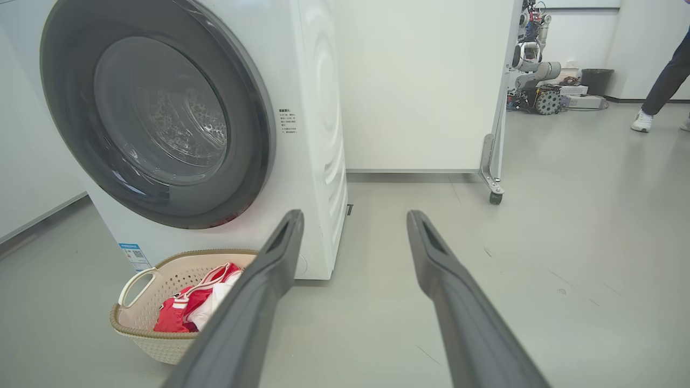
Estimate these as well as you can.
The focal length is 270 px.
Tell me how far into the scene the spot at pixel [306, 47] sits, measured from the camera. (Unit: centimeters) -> 48.5 centimeters
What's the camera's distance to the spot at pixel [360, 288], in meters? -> 0.703 meters
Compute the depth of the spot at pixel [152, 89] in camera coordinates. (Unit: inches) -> 19.1 inches
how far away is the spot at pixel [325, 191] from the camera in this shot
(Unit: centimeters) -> 66.4 centimeters
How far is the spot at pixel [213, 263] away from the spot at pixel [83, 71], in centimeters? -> 45.1 centimeters
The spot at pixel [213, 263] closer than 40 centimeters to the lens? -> no
